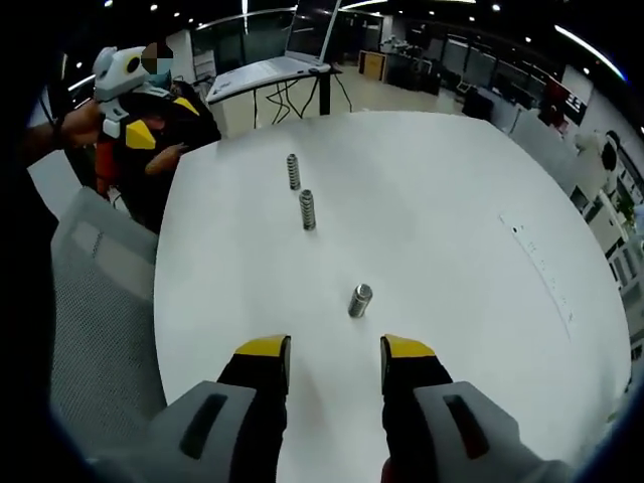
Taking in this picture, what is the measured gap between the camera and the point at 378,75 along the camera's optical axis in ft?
11.335

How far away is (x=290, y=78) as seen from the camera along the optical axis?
1.090 ft

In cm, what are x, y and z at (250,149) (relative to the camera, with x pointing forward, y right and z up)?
(39.5, -17.0, 20.4)

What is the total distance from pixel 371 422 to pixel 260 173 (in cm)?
38.6

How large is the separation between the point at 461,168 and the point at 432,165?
0.080 metres

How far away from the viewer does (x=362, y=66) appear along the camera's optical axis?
140.80 inches

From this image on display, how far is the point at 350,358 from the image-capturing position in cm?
18.4

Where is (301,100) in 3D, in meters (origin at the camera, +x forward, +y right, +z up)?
(2.615, -0.433, 2.171)

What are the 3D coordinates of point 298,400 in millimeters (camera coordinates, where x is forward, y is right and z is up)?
(159, -30, -144)

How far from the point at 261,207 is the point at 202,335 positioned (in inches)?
7.53

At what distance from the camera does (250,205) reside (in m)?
0.298

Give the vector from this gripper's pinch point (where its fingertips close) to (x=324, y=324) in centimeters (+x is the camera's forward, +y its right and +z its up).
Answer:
(7.9, -1.0, -1.7)

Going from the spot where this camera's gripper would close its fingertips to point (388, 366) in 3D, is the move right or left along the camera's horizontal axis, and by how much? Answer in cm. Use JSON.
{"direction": "right", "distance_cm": 2.0}

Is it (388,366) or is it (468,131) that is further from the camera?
(468,131)

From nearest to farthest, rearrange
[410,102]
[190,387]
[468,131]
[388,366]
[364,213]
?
[388,366] < [190,387] < [364,213] < [468,131] < [410,102]

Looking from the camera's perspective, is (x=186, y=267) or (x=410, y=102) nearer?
(x=186, y=267)

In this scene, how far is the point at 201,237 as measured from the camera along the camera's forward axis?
0.865 feet

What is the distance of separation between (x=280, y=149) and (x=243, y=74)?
265 millimetres

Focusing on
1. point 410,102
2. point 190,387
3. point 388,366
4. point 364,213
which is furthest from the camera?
point 410,102

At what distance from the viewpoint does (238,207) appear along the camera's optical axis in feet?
0.969

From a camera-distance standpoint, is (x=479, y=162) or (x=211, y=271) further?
(x=479, y=162)

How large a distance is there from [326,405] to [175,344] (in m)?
0.179

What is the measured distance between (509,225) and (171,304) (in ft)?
1.796

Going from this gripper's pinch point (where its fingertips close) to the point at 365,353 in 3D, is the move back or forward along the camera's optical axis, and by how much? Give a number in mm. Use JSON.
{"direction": "forward", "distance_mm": 61}

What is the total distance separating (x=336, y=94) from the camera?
2.852 metres

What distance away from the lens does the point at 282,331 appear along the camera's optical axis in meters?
0.199

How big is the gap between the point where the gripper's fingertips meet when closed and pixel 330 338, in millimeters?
76
